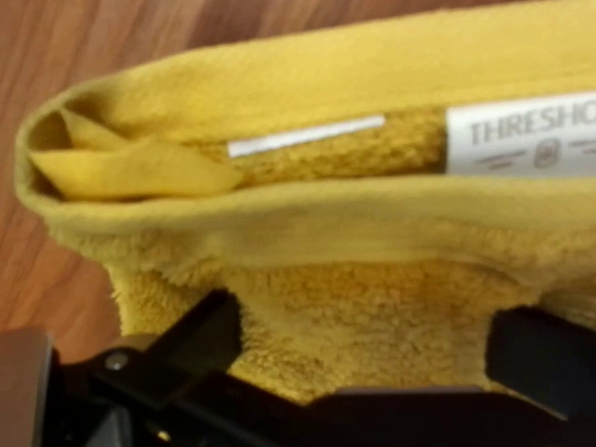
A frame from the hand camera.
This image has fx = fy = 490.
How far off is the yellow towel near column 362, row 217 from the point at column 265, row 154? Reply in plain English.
Around 3.0 cm, point to point.

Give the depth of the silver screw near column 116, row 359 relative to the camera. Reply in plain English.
Looks like 10.8 cm.

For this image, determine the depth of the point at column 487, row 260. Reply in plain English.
13.2 cm, roughly.

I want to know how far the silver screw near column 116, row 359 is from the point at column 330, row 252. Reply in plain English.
Around 6.2 cm.

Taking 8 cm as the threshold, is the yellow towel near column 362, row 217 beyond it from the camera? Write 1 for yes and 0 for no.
1

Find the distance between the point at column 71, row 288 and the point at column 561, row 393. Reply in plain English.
It comes to 13.9 cm.

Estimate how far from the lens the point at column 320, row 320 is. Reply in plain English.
Approximately 14.5 cm.

